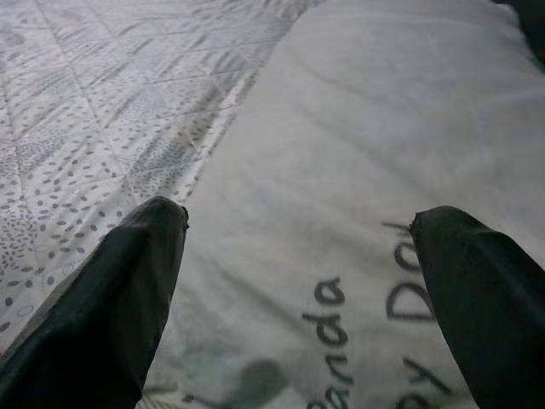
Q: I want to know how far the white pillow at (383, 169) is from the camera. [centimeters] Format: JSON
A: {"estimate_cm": 20.4}
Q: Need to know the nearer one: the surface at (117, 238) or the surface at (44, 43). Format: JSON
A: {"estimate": "surface at (117, 238)"}
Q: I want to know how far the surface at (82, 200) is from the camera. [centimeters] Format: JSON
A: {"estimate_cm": 36.9}
